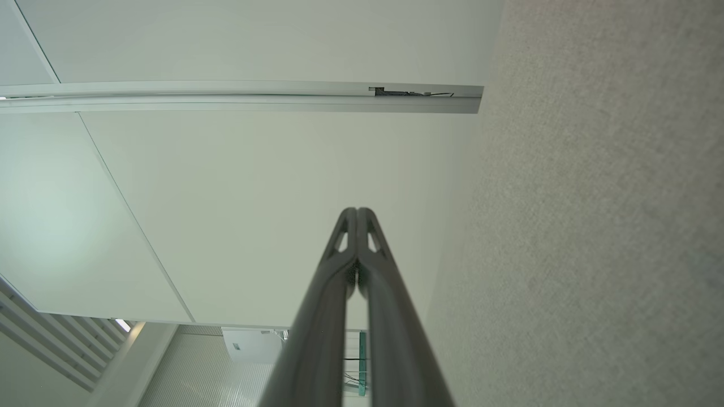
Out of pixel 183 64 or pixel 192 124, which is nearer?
pixel 183 64

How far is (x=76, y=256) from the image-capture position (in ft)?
3.23

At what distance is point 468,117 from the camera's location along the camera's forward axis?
0.66 metres

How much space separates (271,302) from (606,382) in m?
1.15

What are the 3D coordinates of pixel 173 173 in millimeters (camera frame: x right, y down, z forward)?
(-520, -68, 781)

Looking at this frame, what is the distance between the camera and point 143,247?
0.95 meters

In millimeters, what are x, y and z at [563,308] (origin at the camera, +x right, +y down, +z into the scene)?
(137, 74, 181)

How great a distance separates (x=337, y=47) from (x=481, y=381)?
24.23 inches

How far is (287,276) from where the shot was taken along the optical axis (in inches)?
40.59

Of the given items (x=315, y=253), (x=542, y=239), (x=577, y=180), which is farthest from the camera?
(x=315, y=253)

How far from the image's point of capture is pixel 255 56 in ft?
1.96

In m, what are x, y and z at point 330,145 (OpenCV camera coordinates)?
(-0.071, -0.136, 0.717)

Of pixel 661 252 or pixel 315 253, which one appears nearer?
pixel 661 252

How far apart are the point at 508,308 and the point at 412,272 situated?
78.4 centimetres

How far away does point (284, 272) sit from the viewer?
1.02m

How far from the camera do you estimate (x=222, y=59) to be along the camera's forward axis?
0.60 meters

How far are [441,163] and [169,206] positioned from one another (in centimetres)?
81.5

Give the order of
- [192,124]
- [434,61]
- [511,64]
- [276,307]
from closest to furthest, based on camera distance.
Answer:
[511,64] < [434,61] < [192,124] < [276,307]

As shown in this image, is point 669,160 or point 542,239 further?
point 542,239

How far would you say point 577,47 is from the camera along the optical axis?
176 millimetres

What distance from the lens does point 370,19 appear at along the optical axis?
548 mm

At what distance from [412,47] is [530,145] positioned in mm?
444

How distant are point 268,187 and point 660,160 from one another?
783 millimetres
